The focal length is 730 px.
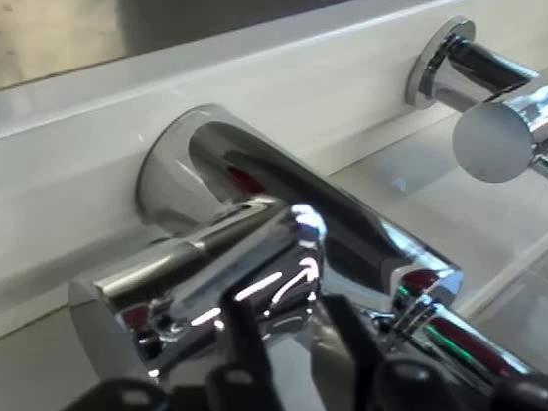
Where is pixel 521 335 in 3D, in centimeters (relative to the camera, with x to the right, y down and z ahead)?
(11.2, 6.0, 35.5)

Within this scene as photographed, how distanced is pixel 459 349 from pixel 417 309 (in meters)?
0.017

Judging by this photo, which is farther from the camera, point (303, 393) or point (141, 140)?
point (141, 140)

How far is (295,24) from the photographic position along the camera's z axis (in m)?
0.317

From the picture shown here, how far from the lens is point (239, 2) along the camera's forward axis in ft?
1.138

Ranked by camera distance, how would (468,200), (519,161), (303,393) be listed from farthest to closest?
(468,200), (519,161), (303,393)

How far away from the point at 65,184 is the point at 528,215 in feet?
0.920

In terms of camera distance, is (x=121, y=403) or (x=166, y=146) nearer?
(x=121, y=403)

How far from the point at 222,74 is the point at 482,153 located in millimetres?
147

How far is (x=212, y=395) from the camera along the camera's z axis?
0.122 metres

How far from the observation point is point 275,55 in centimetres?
29.7

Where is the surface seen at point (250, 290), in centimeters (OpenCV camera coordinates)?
(-0.7, 2.6, 22.0)

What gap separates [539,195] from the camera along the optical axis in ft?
1.466

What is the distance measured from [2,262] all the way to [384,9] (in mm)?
217

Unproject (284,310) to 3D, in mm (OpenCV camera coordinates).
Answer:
(3, 33, 229)

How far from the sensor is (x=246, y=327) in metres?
0.149

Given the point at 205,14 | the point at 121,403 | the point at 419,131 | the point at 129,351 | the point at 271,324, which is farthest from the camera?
the point at 419,131

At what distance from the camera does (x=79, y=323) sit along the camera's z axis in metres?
0.205

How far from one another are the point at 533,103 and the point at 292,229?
183 mm

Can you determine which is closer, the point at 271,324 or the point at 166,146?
the point at 271,324

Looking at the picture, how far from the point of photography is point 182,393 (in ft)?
0.411

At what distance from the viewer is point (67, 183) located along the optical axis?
23.8cm

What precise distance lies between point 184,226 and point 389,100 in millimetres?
175
